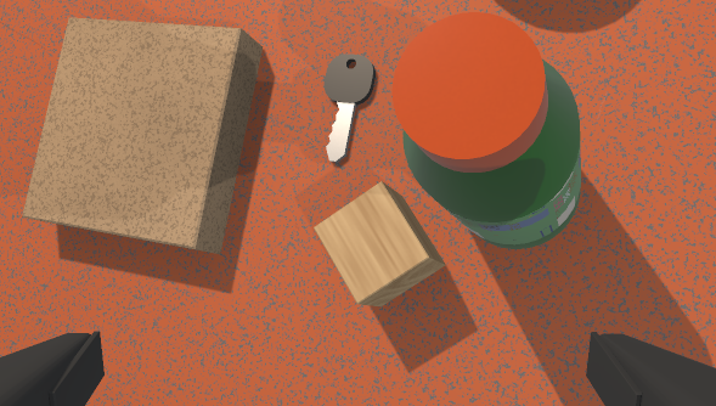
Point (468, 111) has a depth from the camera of 13.8 cm.
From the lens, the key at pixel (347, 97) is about 26.3 cm away.
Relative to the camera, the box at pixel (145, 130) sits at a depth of 26.7 cm.
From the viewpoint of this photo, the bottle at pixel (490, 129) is 13.6 cm away.
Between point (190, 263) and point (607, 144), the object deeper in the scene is point (190, 263).
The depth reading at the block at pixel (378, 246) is 22.3 cm.
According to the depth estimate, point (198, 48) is 26.6 cm from the camera.
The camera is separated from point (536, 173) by 15.6 cm.
